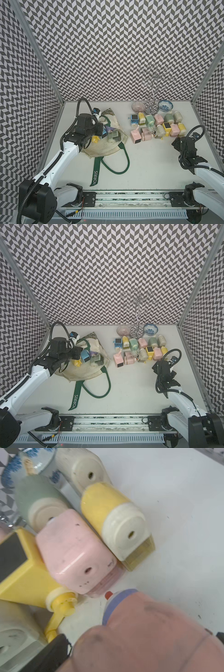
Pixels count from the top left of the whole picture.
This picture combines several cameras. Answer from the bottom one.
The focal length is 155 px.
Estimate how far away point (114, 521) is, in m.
0.133
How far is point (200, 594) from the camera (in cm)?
17.3
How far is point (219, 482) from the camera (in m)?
0.242
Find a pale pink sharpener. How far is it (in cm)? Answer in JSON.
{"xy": [72, 558], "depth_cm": 13.5}
